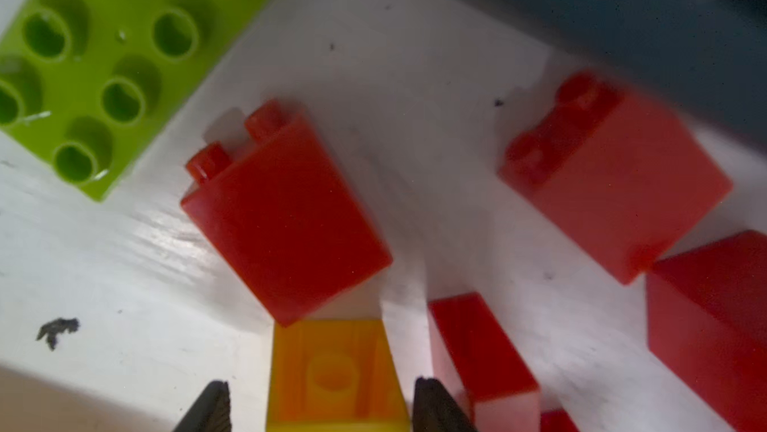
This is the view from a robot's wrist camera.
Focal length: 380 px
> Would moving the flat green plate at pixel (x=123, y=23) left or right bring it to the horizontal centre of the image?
right
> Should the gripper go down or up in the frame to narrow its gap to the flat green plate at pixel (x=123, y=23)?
up
